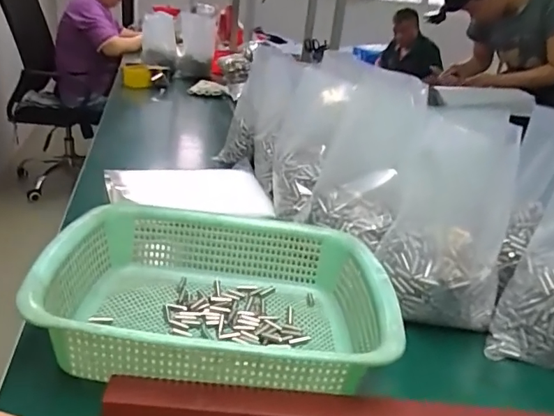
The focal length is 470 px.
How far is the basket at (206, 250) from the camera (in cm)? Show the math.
Edge pixels: (16, 293), (402, 315)
True size ≈ 36.5 cm
Size in the image = √((402 − 16)² + (315 − 293)²) = 387 px
Depth = focal length × true size / size in the image = 470 × 36.5 / 387 = 44.3 cm
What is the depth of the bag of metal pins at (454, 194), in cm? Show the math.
Edge pixels: (474, 87), (427, 324)
True size ≈ 26.5 cm
Size in the image = √((474 − 427)² + (324 − 87)²) = 242 px
Depth = focal length × true size / size in the image = 470 × 26.5 / 242 = 51.5 cm
